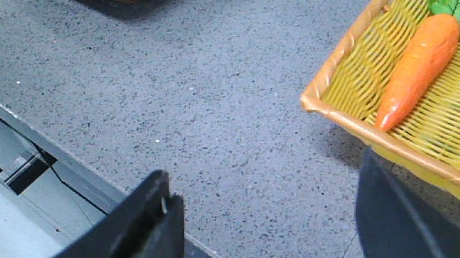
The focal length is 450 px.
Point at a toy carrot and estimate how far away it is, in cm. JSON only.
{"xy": [430, 49], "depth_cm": 38.7}
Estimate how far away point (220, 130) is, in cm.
38.8
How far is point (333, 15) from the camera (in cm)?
48.6
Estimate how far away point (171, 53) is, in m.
0.455
